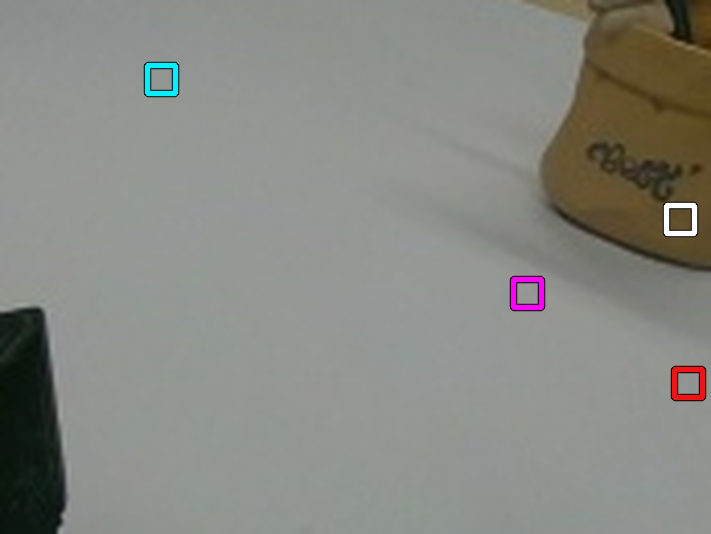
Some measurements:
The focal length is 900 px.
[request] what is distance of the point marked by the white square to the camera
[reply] 11.5 in
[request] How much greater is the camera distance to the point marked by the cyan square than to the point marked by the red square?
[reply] 6.2 in
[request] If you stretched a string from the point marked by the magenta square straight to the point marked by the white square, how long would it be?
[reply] 2.2 in
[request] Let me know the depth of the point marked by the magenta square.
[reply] 11.4 in
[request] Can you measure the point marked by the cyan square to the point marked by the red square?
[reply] 10.6 in
